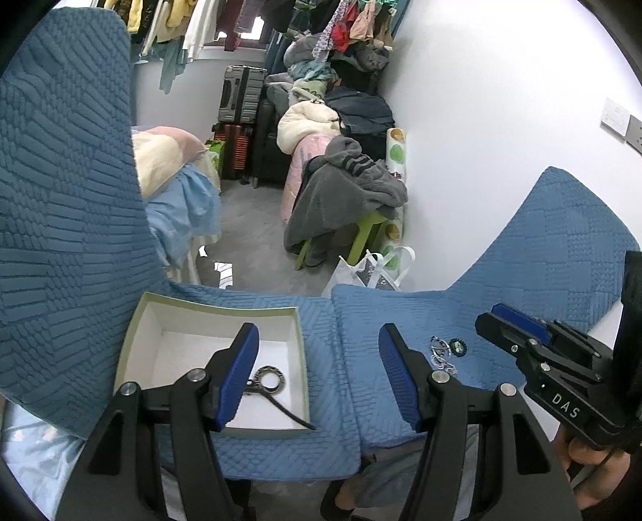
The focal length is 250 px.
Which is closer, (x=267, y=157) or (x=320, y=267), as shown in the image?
(x=320, y=267)

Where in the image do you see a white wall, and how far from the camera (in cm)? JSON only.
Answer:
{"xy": [501, 120], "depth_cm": 51.4}

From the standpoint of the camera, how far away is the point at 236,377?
0.271 ft

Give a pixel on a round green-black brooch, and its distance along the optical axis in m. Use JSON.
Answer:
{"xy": [458, 346], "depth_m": 0.522}

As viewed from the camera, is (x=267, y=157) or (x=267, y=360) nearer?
(x=267, y=360)

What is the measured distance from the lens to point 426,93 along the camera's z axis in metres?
0.87

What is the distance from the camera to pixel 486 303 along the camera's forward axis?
0.51m

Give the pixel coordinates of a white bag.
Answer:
(369, 273)

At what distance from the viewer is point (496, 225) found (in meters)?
0.58

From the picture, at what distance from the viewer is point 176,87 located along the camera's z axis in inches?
57.33

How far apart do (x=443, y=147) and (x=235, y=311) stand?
3.076ft

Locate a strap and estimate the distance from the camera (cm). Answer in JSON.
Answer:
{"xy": [282, 407], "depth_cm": 33.1}

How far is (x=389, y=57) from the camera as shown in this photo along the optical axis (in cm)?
116.5

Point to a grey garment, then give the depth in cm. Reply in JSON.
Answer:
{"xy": [344, 192], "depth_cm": 83.0}

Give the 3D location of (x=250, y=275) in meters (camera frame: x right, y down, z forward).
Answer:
(-0.300, 0.050, 1.072)

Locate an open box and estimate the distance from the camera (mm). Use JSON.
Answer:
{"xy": [133, 348], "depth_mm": 255}

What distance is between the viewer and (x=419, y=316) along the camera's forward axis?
57.1 centimetres

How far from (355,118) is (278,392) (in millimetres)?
1214

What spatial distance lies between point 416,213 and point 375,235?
8.32 inches

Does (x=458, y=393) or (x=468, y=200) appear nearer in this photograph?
(x=458, y=393)

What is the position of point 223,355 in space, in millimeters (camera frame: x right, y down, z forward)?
(-38, 36, 89)

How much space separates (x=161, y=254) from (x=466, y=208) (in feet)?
2.86

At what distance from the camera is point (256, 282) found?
41.60 inches
